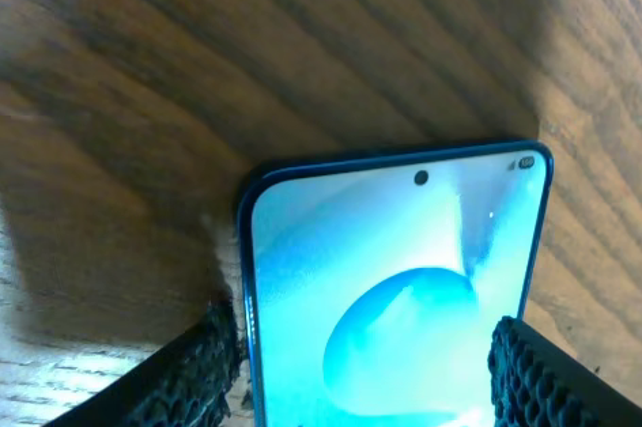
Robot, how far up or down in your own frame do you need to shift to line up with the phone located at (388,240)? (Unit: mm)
up: 18

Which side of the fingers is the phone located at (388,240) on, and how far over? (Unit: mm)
right: 7

